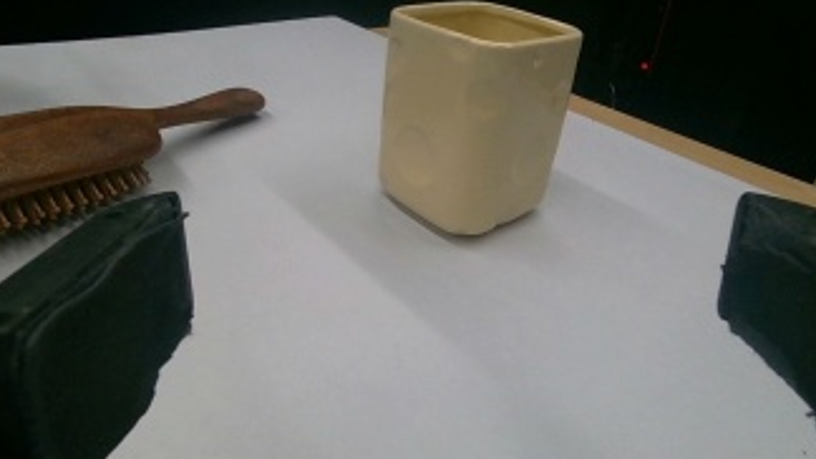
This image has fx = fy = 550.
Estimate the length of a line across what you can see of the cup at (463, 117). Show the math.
Physical span ≈ 9.4 cm
Opposite edges: (385, 111), (560, 125)
Span in pixels = √((560 − 385)² + (125 − 111)²) = 176 px
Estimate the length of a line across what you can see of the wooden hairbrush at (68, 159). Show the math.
Physical span ≈ 5.6 cm
Opposite edges: (61, 109), (77, 214)
Span in pixels = √((77 − 61)² + (214 − 109)²) = 106 px
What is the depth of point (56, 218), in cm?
28.0
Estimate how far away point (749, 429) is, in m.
0.205
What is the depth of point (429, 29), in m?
0.261
